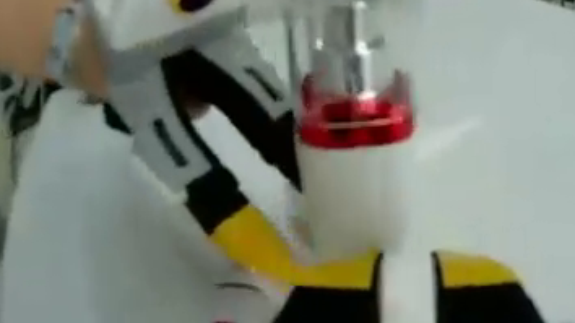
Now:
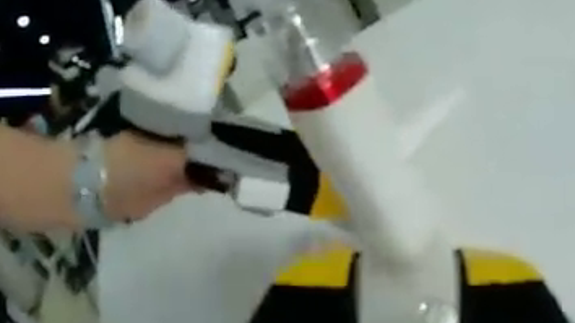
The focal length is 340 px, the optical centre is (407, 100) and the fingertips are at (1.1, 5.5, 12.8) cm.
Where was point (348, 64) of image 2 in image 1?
[398, 91]
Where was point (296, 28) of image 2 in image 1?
[353, 19]
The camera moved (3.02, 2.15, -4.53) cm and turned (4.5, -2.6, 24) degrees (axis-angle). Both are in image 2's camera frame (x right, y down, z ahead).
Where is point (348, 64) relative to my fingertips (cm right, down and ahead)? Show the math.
Same point in image 1: (398, 91)
Lens distortion: small
With the camera's turn undone = (398, 91) rotated by (-4.5, 2.6, -24) degrees = (416, 118)
Parallax in x = 416 - 348 = 68 px
Pixels from centre = 416 - 407 = 9 px
Depth = (focal length * move right - pixels from centre * move ahead) / parallax = (340 * 3.02 - 9 * (-4.53)) / 68 = (1026.8 - (-40.77)) / 68 = 1067.57 / 68 = 15.7 cm
Right of the camera = (x - centre x) * depth / focal length = (348 - 407) * 15.7 / 340 = -2.7 cm
Down from the camera = (y - centre y) * depth / focal length = (64 - 100) * 15.7 / 340 = -1.7 cm
Offset = (right, down, depth) - fingertips = (-2.7, -1.7, 15.7) - (1.1, 5.5, 12.8) = (-3.8, -7.2, 2.9) cm
Would closing now pinch that exact spot? no
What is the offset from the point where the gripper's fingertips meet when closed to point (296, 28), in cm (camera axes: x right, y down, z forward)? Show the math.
Same point in image 1: (353, 19)
Lens distortion: too large to triangulate
Depth by eye: about 14.9 cm
Right of the camera: about -5.2 cm
Down from the camera: about -3.4 cm
Offset = (right, down, depth) - fingertips = (-5.2, -3.4, 14.9) - (1.1, 5.5, 12.8) = (-6.3, -8.9, 2.1) cm
Would closing now pinch that exact spot? no
